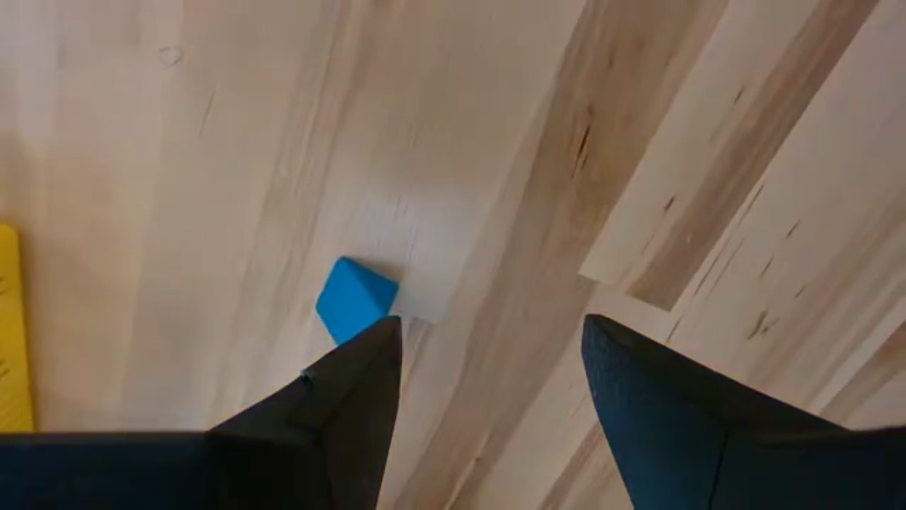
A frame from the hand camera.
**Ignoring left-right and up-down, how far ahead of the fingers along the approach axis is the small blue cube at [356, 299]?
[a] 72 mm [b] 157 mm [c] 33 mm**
a

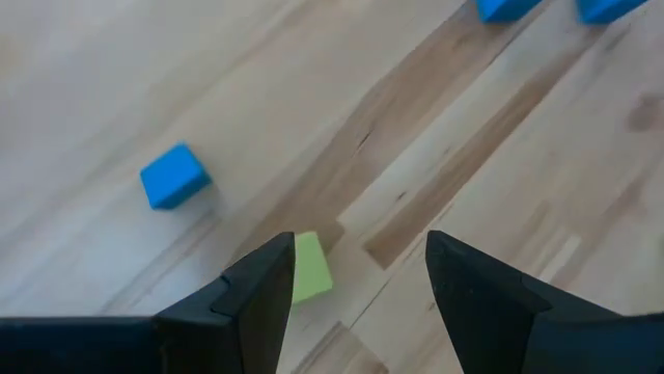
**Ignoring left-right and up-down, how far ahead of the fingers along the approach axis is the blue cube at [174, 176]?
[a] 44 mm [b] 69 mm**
b

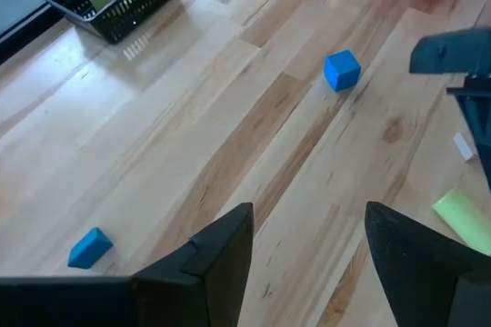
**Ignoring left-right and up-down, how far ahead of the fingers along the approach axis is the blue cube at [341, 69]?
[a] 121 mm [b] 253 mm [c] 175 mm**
b

